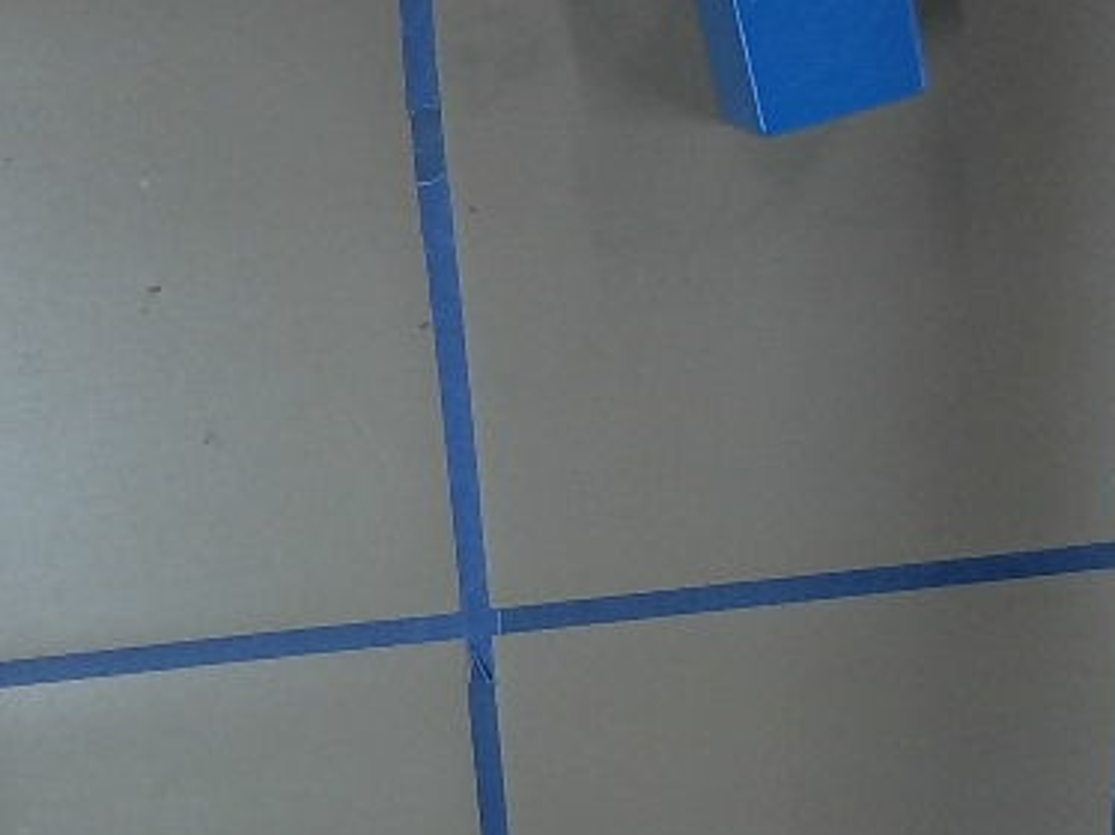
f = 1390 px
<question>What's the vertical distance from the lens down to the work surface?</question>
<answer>The camera is at 45.0cm.</answer>
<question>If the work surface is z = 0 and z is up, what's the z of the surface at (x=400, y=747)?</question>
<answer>Its height is 0.0cm.</answer>
